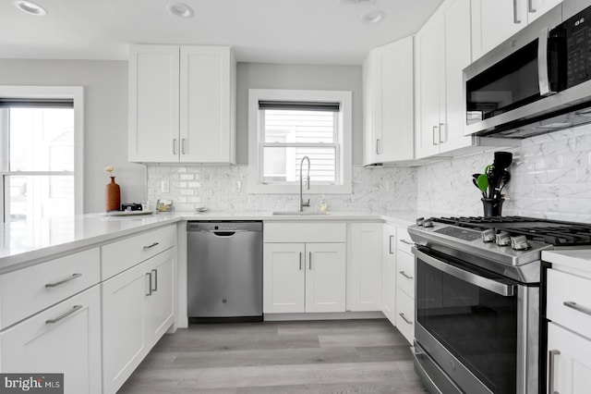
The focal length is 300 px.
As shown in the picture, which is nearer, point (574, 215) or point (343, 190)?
point (574, 215)

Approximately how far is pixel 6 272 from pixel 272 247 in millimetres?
1765

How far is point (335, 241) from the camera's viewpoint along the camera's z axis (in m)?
2.53

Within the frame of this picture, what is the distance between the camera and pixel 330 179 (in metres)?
3.19

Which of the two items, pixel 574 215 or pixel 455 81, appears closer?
pixel 574 215

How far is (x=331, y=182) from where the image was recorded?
3.18m

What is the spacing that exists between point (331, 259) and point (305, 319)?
0.59 metres

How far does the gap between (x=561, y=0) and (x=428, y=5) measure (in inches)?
45.4

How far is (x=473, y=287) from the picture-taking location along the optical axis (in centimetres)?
122

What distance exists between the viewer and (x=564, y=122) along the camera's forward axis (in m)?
1.38

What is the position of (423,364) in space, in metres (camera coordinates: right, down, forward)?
(0.71, 0.92, 1.63)

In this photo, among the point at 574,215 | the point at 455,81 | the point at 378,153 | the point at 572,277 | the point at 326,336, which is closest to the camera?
the point at 572,277

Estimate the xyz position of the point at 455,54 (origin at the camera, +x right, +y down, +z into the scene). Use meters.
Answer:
(1.02, -0.91, 1.88)

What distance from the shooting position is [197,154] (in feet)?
8.88

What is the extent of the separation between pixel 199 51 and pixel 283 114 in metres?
0.99

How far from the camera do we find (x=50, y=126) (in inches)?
121

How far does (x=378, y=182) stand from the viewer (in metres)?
3.12

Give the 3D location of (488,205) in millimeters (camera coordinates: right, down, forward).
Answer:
(1193, 54, 1831)

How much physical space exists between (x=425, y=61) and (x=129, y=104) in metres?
2.53

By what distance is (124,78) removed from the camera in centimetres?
303

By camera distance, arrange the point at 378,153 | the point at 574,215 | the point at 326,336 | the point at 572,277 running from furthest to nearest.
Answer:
the point at 378,153
the point at 326,336
the point at 574,215
the point at 572,277

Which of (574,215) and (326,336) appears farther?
(326,336)

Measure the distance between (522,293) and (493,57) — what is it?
112cm
